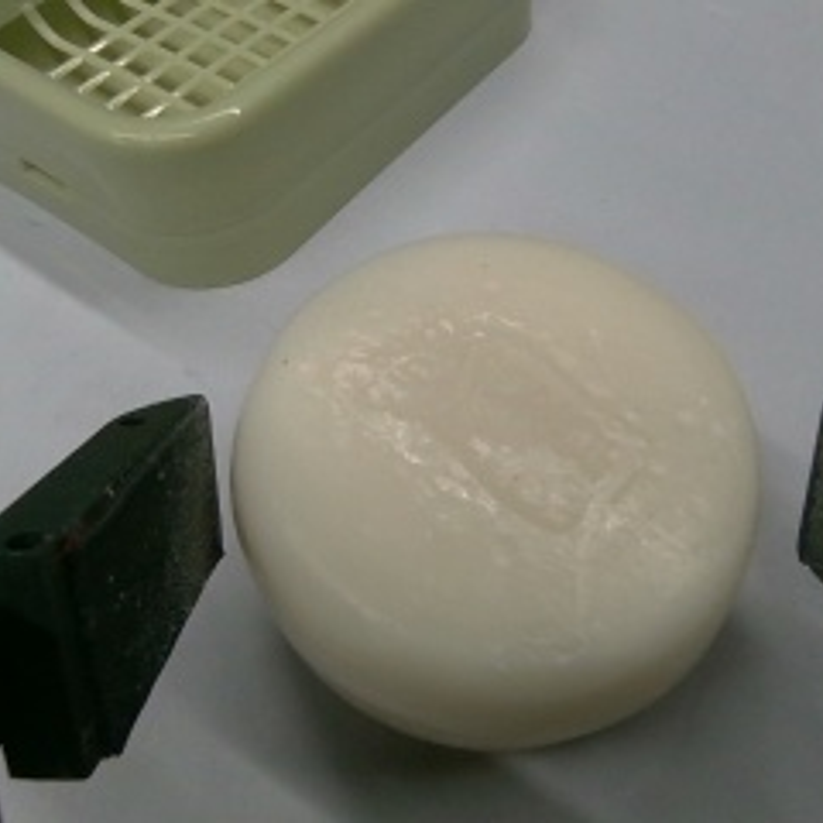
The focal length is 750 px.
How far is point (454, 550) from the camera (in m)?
0.08
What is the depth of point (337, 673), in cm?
8.2
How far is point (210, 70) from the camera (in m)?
0.15
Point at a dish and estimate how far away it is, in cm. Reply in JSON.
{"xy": [221, 118], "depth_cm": 12.1}
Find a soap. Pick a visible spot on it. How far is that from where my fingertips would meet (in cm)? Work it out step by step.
Where the fingertips would meet: pixel (507, 454), depth ≈ 11.2 cm
Soap: pixel (498, 492), depth ≈ 8.3 cm
Ahead = object depth - fingertip depth = 8.3 - 11.2 = -2.9 cm
Right of the fingertips ≈ -0.3 cm
Down from the fingertips ≈ 0.2 cm
Distance = sqrt(ahead^2 + right^2 + down^2) = sqrt((-2.9)^2 + (-0.3)^2 + 0.2^2) = 2.9 cm
